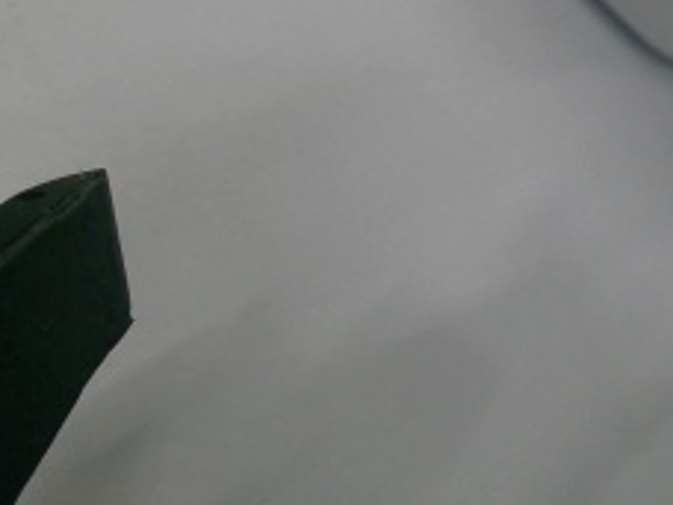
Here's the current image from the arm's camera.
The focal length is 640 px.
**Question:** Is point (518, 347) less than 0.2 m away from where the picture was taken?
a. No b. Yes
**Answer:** b. Yes

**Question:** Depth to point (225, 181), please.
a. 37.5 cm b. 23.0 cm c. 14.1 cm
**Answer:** c. 14.1 cm

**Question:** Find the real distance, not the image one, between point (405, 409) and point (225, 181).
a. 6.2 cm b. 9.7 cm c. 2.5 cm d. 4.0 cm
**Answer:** a. 6.2 cm

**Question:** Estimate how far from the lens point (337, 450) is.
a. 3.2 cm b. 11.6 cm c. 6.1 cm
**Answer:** b. 11.6 cm

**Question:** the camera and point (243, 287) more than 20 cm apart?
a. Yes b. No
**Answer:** b. No

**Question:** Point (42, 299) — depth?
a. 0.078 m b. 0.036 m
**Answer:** a. 0.078 m

